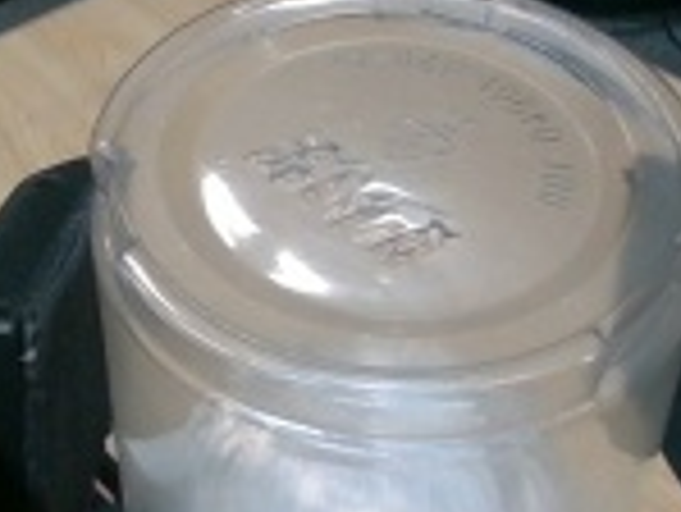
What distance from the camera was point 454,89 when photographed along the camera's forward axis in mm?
88

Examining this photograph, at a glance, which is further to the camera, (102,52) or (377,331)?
(102,52)

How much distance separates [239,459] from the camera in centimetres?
7.7

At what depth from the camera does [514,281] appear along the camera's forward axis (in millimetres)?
76

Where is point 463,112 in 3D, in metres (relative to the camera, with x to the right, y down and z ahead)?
(0.011, -0.013, 0.086)

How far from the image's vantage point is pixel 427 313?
0.073m

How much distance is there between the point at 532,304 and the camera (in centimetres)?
7.5

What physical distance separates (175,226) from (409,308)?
19 mm

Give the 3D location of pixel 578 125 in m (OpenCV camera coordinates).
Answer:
(0.020, -0.011, 0.086)

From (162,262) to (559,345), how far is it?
3.0cm

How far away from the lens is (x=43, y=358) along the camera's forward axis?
0.239 ft

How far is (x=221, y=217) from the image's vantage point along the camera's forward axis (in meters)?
0.078

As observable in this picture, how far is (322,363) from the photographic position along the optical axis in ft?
0.231

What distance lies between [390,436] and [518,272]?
0.016 m

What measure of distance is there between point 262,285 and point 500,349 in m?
0.018

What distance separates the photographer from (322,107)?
86mm

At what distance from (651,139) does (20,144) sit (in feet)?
1.331

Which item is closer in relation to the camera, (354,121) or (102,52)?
(354,121)

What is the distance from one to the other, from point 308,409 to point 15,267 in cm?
2.6

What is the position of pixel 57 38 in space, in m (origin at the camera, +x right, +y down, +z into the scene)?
(-0.151, -0.115, 0.512)

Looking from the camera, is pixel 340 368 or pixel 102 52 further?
pixel 102 52
